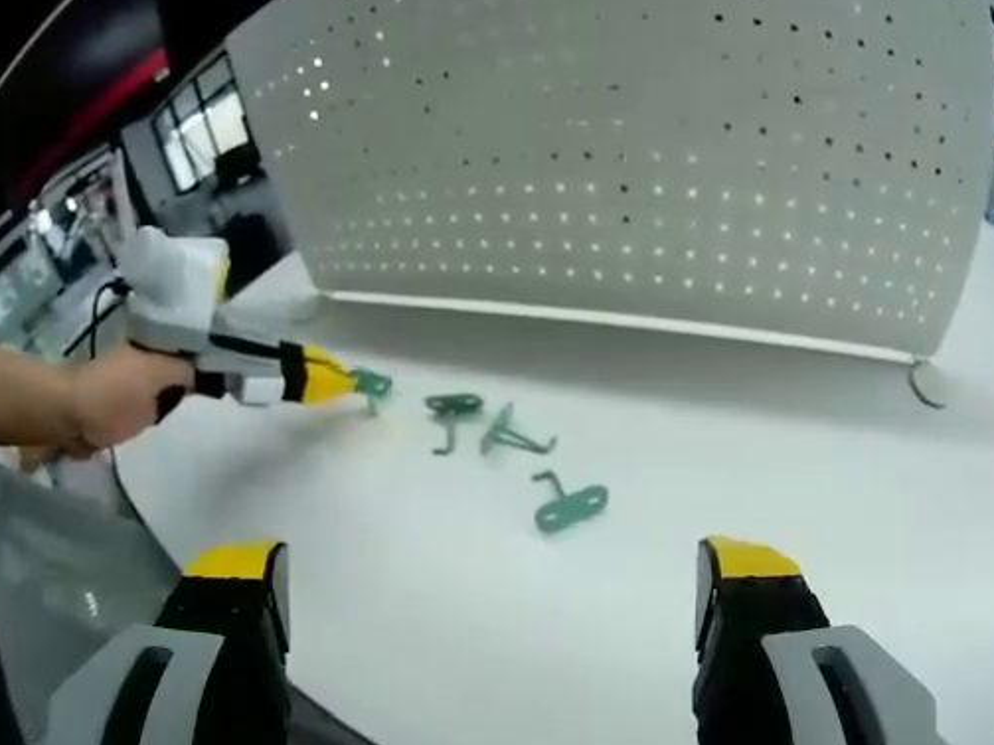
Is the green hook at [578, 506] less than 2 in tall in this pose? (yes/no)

Yes

